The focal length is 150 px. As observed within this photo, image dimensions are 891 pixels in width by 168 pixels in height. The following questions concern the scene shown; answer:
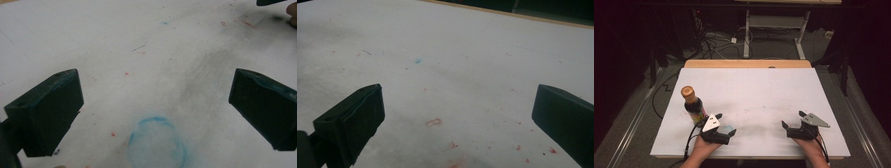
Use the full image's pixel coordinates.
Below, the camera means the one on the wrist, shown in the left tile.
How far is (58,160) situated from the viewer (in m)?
0.120

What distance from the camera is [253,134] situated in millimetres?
157

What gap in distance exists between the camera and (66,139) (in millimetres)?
138

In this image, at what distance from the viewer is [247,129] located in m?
0.161

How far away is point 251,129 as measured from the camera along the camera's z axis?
0.161 metres

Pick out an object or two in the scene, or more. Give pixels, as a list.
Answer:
- blue ring (157, 142)

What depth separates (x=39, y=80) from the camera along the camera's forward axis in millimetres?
177

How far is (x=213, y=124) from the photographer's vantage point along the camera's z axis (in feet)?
0.536

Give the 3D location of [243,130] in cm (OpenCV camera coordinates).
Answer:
(10.0, 4.9, 16.0)

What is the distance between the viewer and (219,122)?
165 mm
